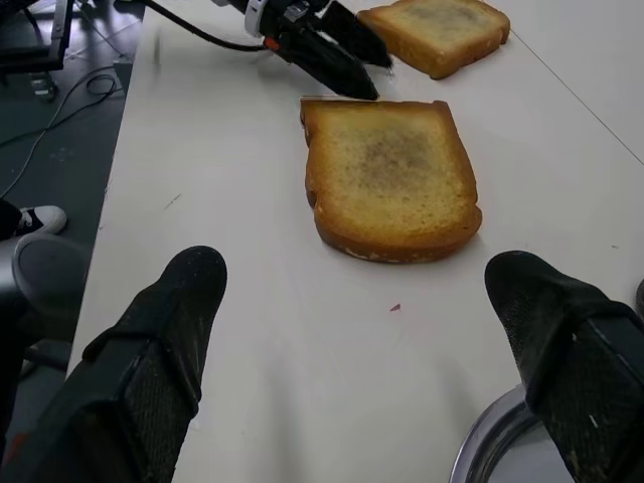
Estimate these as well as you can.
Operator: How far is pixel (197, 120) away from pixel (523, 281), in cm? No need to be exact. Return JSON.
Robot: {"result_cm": 28}
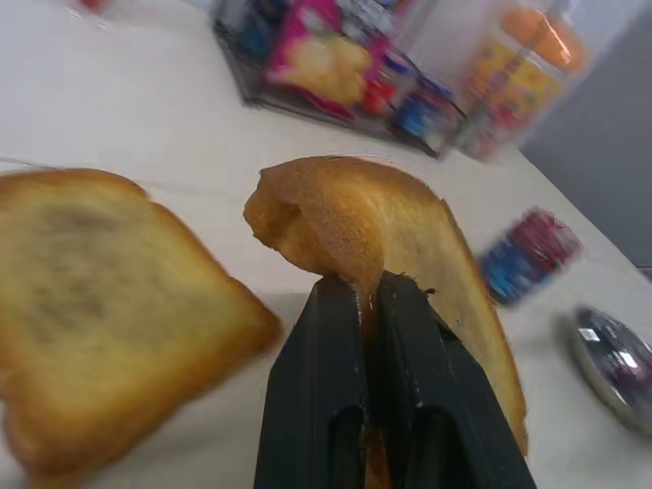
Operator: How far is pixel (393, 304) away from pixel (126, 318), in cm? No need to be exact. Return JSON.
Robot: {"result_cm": 13}
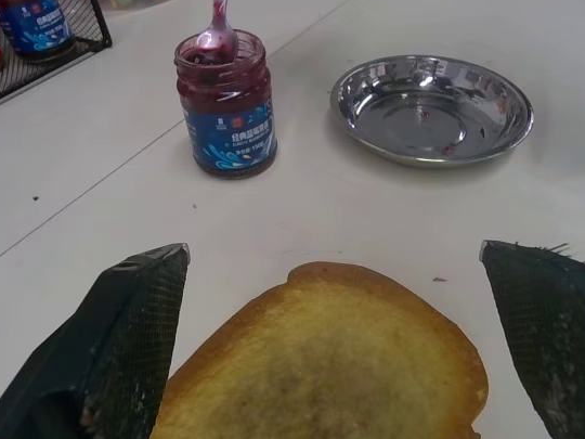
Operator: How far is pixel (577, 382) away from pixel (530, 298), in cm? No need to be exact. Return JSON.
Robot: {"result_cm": 2}
